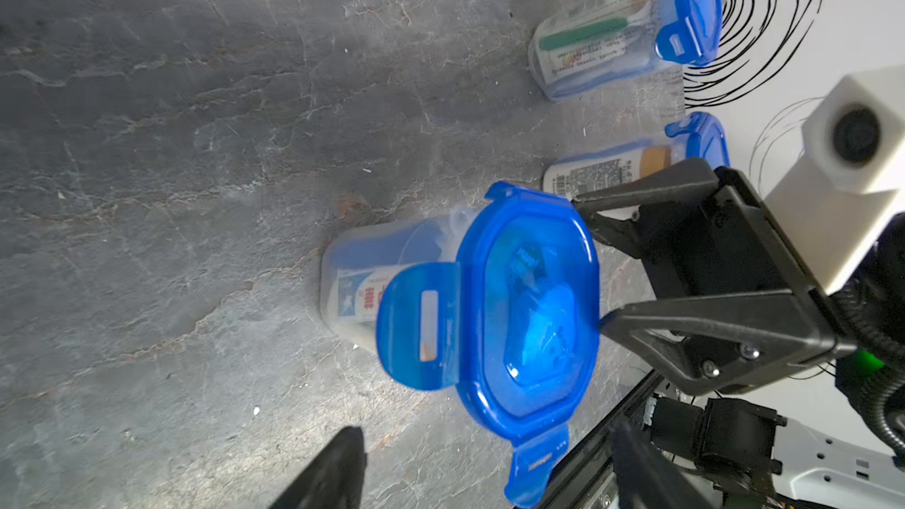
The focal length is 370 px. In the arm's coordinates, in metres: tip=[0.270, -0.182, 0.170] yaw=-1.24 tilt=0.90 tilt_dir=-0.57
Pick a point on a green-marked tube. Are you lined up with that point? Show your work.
Green-marked tube: pixel (583, 35)
Going straight down, the gripper lands at: (287, 332)
Offset right in the image ≈ 0.207 m
Offset up in the image ≈ 0.213 m
Image right, in the arm's axes = (cos(yaw), sin(yaw)) = (cos(-1.24), sin(-1.24)) = (0.325, -0.946)
Image up, in the arm's axes = (-sin(yaw), cos(yaw)) = (0.946, 0.325)
Move = offset right × image right + offset up × image up = 0.207 × (0.325, -0.946) + 0.213 × (0.946, 0.325) = (0.269, -0.127) m
New position = tip + move = (0.270, -0.182) + (0.269, -0.127) = (0.539, -0.309) m
Distance to move = √(0.269² + (-0.127)²) = 0.297 m
Lined up (within 0.02 m)? 0.297 ≥ 0.02, so no
